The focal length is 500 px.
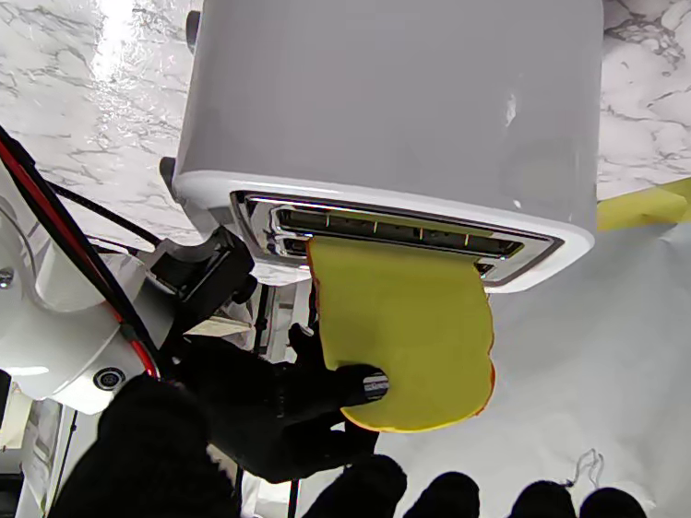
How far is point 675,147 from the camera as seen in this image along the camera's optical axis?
431mm

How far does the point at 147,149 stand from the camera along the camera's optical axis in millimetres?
587

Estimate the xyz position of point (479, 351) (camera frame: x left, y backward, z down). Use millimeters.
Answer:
(-79, -287, 54)

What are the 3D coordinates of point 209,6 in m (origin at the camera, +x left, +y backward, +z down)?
(0.066, -0.264, -0.125)

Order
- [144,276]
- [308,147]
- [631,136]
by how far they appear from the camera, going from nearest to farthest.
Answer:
[308,147] < [144,276] < [631,136]

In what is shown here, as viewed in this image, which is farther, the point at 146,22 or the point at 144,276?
the point at 146,22

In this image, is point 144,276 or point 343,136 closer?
point 343,136

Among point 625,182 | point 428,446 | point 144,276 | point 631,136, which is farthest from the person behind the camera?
point 428,446

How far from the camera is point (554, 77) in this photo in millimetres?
255

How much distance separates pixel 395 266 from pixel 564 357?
0.61 meters

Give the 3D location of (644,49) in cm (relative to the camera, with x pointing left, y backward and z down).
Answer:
(-20.6, -33.4, -14.4)

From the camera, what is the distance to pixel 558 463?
750mm

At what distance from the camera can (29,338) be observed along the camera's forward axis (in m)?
0.22

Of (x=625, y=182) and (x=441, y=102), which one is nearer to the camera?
(x=441, y=102)

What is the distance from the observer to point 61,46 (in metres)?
0.43

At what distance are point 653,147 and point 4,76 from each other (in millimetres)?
586

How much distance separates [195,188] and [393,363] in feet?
0.47

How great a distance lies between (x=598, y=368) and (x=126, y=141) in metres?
0.72

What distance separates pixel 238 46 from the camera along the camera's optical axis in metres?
0.24

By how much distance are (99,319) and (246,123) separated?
0.357 ft

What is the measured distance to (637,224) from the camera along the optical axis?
0.77m

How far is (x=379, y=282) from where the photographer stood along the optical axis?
0.963 ft

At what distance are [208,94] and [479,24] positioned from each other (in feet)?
0.45
